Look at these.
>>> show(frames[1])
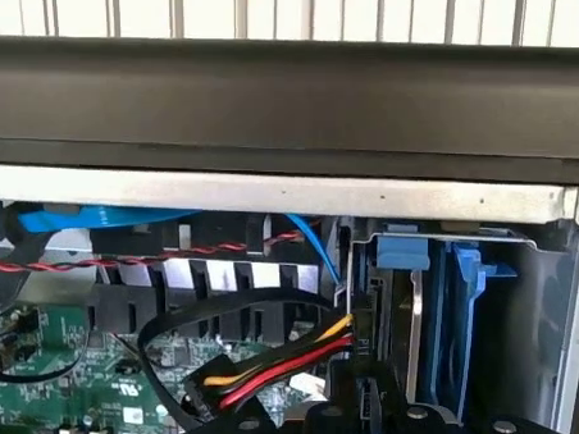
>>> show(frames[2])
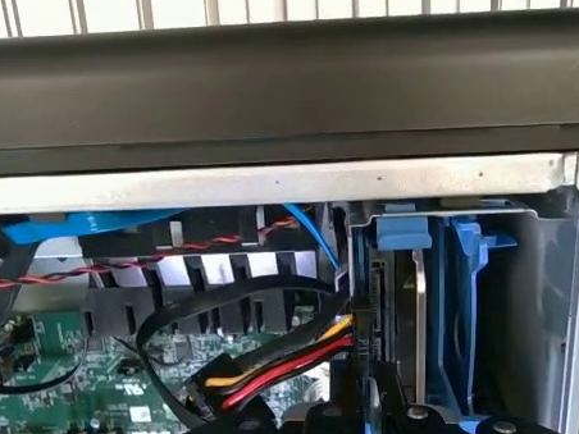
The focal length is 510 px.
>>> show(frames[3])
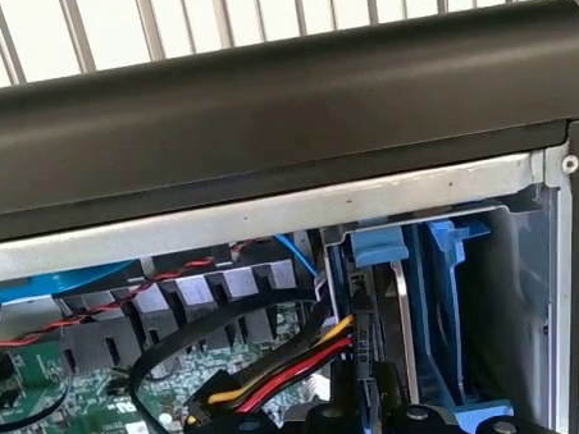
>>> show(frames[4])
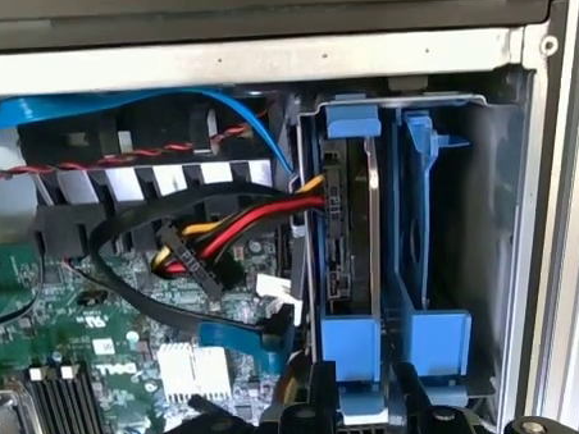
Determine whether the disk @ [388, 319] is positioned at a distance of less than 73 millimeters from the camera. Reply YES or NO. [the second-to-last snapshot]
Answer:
NO.
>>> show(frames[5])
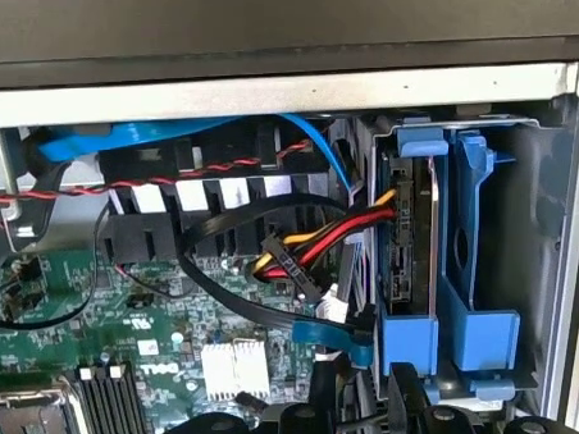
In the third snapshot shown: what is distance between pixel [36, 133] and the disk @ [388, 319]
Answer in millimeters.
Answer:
116
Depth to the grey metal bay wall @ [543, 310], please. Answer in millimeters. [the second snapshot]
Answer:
179
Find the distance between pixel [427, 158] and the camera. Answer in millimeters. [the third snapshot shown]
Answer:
131
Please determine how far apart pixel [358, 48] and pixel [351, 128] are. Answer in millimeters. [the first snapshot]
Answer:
23
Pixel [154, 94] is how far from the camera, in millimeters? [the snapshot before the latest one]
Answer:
164
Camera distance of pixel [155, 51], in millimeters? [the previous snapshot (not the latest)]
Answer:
138
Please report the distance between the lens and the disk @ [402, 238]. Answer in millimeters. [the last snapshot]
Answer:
176
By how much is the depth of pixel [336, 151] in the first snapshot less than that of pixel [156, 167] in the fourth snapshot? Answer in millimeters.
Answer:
77
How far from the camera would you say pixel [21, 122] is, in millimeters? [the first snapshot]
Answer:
152
